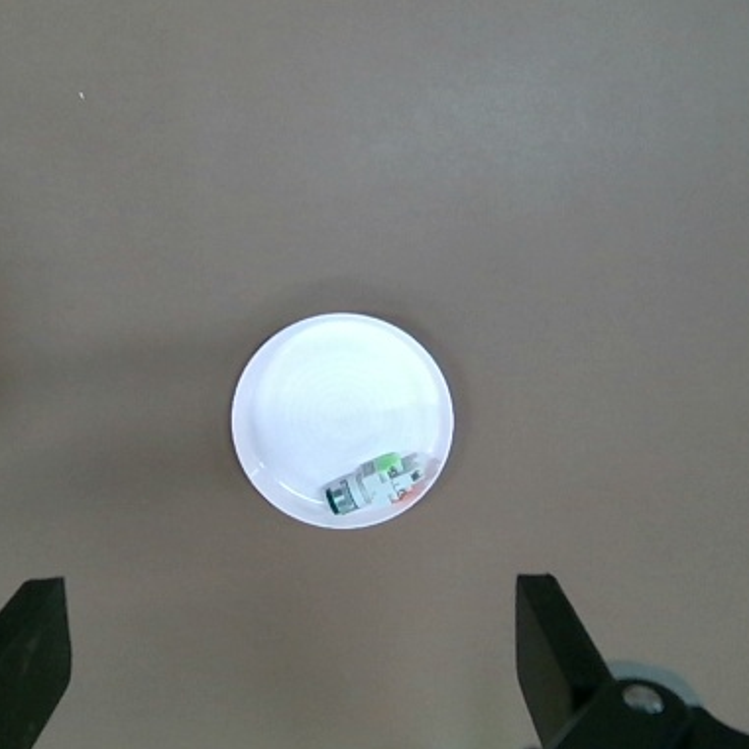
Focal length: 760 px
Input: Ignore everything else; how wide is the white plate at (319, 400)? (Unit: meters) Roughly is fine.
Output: Somewhere near 0.19 m.
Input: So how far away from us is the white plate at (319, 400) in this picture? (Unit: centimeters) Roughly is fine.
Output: Approximately 64 cm.
